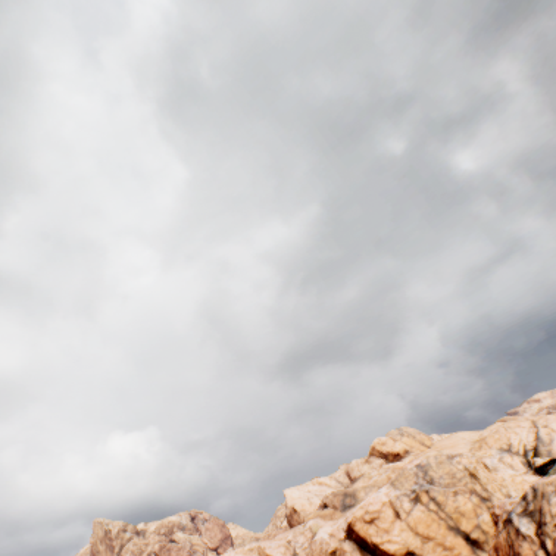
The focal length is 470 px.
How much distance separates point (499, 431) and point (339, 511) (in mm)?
28591

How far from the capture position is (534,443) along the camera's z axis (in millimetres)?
73175

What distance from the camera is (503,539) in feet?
141

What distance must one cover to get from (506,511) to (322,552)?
1082 inches

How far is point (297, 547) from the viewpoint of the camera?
67.3 metres

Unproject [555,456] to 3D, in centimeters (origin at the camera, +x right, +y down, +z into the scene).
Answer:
(4231, 2819, 7219)

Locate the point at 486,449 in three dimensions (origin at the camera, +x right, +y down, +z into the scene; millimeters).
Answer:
(33056, 28175, 74701)

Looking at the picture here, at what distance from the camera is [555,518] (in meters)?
37.8

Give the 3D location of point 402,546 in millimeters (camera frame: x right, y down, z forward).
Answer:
(15462, 34132, 56440)

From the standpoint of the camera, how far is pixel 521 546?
1557 inches

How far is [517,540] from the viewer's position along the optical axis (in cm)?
4028

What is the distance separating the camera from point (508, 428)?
75940 millimetres

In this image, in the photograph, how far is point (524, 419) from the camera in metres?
78.4

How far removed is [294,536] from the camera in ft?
229

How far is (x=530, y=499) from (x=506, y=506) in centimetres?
537
